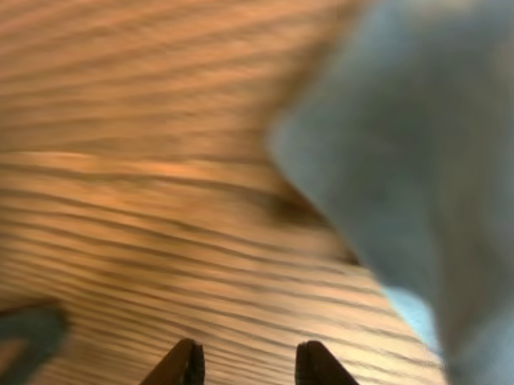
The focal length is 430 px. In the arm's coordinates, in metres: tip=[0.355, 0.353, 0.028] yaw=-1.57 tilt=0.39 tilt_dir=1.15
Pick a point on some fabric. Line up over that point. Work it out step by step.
Fabric: pixel (474, 139)
Where the gripper would land: (289, 294)
Gap right in the picture ~ 0.042 m
Gap up in the picture ~ 0.047 m
Picture right, in the arm's axes = (cos(yaw), sin(yaw)) = (cos(-1.57), sin(-1.57)) = (0.001, -1.000)
Picture up, in the arm's axes = (-sin(yaw), cos(yaw)) = (1.000, 0.001)
Move = gap right * picture right + gap up * picture up = 0.042 * (0.001, -1.000) + 0.047 * (1.000, 0.001) = (0.047, -0.042) m
Target = tip + move = (0.355, 0.353) + (0.047, -0.042) = (0.402, 0.311) m
Length of the move = sqrt(0.047**2 + (-0.042)**2) = 0.063 m
Lined up to begin with (within 0.02 m)? 0.063 >= 0.02, so no
